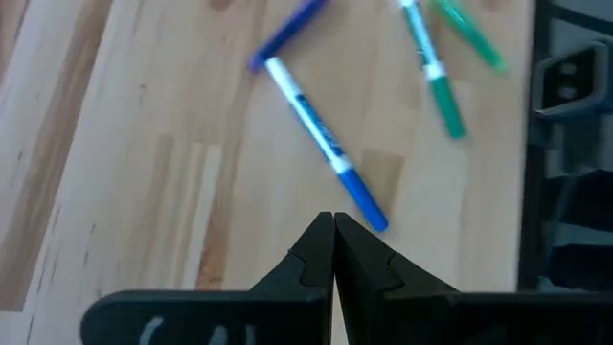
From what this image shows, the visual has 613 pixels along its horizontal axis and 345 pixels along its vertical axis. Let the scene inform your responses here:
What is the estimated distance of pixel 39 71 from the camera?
18.7 centimetres

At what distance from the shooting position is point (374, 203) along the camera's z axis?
20.9 cm

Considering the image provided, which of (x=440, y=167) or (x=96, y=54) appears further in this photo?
(x=440, y=167)

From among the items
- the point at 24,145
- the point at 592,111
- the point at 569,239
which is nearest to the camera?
the point at 24,145

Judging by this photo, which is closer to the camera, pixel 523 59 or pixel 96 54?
pixel 96 54

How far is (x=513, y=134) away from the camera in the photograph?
247mm

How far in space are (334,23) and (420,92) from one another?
82 millimetres

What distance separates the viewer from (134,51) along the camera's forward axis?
0.199 metres

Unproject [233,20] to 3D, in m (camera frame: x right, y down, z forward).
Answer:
(-0.053, -0.108, 0.214)

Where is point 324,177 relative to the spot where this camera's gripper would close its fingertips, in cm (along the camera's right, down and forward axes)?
(0.0, -1.8, 10.4)

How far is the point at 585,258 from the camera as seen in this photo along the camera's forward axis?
0.241 m

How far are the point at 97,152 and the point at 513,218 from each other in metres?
0.296

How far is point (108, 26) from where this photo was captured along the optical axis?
0.650ft

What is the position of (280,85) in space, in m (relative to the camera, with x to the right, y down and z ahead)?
(-0.020, -0.061, 0.212)

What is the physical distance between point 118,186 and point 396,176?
18.3 cm

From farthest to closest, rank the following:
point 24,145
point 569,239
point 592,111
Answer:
1. point 569,239
2. point 592,111
3. point 24,145

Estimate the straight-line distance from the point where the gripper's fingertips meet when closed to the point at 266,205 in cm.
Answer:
10.2

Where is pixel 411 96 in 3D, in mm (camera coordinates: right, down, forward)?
(77, -60, 234)

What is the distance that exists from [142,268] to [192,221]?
0.130 feet

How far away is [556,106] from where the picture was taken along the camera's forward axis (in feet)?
0.740

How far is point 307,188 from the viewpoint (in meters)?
0.210

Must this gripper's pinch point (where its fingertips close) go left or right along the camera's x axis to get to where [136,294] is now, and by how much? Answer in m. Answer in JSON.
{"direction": "left", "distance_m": 0.029}

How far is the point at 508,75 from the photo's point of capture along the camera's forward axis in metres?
0.253

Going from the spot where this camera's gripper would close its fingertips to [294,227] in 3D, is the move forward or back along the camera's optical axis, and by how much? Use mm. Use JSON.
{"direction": "forward", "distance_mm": 96}

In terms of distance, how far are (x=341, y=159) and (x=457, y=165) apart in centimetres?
9.5

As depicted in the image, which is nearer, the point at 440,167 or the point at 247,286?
the point at 247,286

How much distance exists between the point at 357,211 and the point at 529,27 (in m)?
0.223
